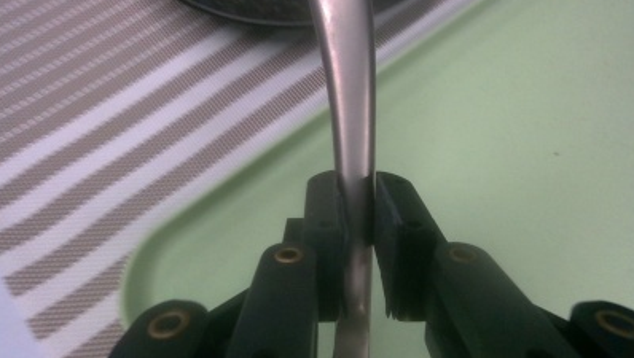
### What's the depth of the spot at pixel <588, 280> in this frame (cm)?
16.5

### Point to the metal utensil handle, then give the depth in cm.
<348, 108>, 9.5 cm

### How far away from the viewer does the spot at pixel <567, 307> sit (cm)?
16.2

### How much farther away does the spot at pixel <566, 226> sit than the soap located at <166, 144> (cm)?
no soap visible

